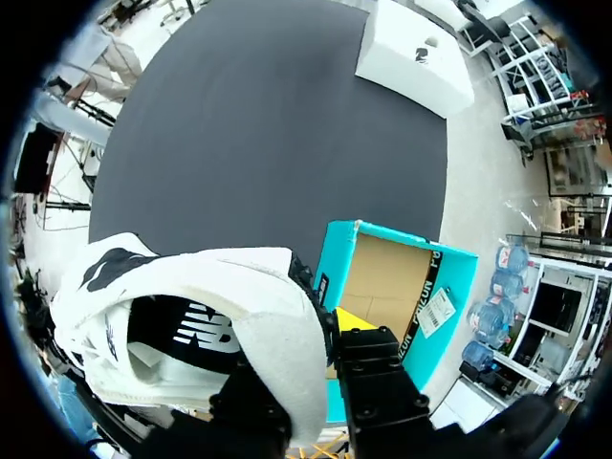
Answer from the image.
1. What's the z-distance of the spot at [480, 192] from the camera, in centimeters? Just the number.
146.6
2. Please report the distance between the lens and the spot at [433, 347]. Answer in centimeters. Just the number.
35.1
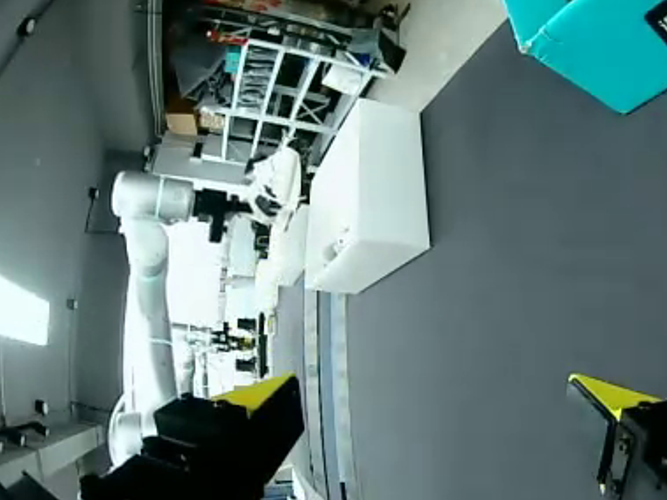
3. What's the z-distance of the spot at [410, 43] from the camera, in centimeters? Just the number.
285.1
4. Please report the distance between the lens and the spot at [234, 240]. Answer in centimeters. Just the number.
447.4
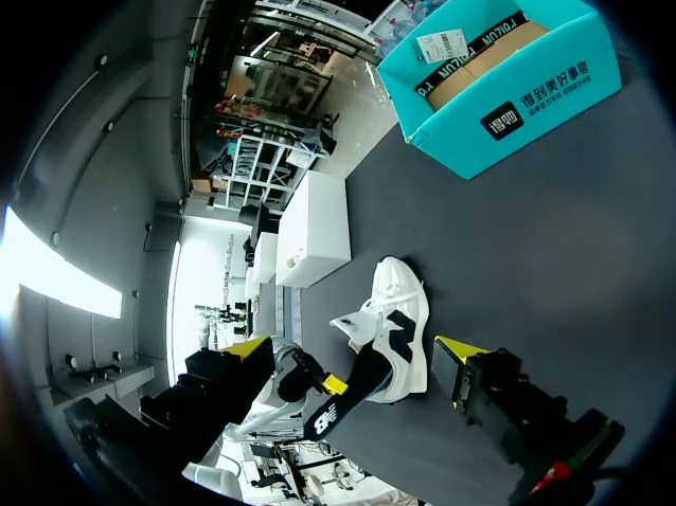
5. What's the z-distance of the spot at [369, 168] from the camera, in centimeters? Just the number.
63.3
6. Please report the distance between the lens and the spot at [449, 371]. Answer in centimeters. Just the number.
7.8
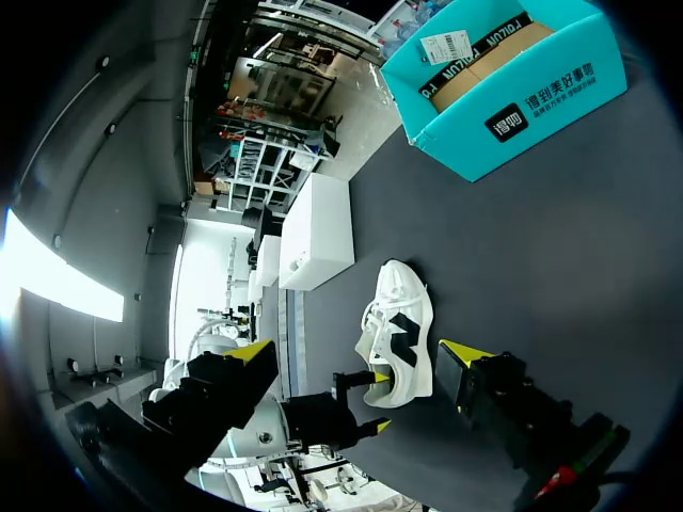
7. What's the z-distance of the spot at [271, 286] from the camera, in centimeters? Just the number.
183.8
8. Please report the distance between the lens and the spot at [369, 253]. Answer in centimeters. Just the number.
59.8
